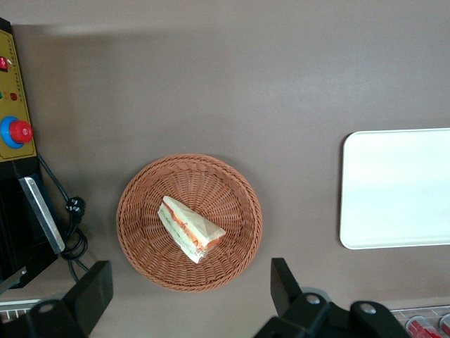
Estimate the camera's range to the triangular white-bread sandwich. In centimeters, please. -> approximately 49 centimetres
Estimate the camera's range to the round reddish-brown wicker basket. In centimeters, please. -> approximately 57 centimetres
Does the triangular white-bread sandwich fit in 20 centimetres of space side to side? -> yep
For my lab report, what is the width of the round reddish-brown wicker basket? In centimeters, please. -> approximately 29 centimetres
